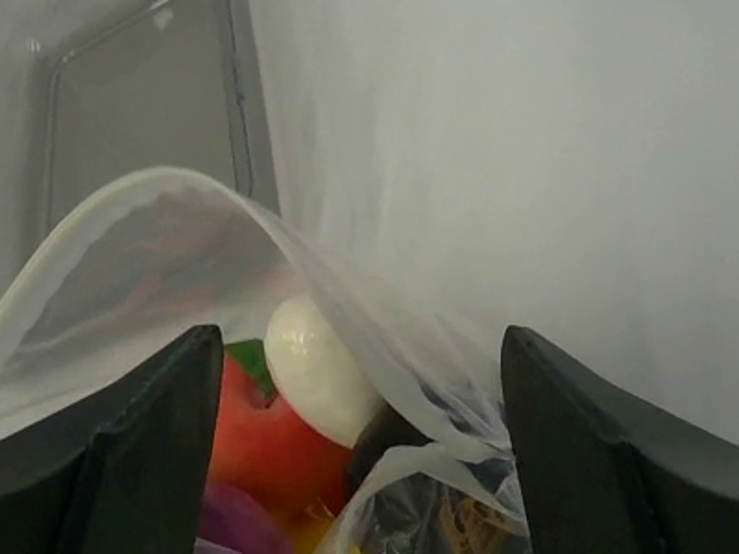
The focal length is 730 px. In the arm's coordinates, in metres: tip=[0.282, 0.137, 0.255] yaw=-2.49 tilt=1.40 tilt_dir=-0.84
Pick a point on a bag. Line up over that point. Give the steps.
Bag: at (448, 543)
Going straight down, the gripper lands at: (585, 516)
Error right in the image: about -0.016 m
Error up in the image: about -0.028 m
Image right, in the arm's axes = (cos(yaw), sin(yaw)) = (cos(-2.49), sin(-2.49)) = (-0.795, -0.606)
Image up, in the arm's axes = (-sin(yaw), cos(yaw)) = (0.606, -0.795)
Move = error right * image right + error up * image up = -0.016 * (-0.795, -0.606) + (-0.028) * (0.606, -0.795) = (-0.004, 0.032) m
Goal = tip + move = (0.282, 0.137) + (-0.004, 0.032) = (0.278, 0.169) m
Length of the move = sqrt((-0.004)^2 + 0.032^2) = 0.032 m
Lined up before the move (within 0.02 m)? 0.032 >= 0.02, so no
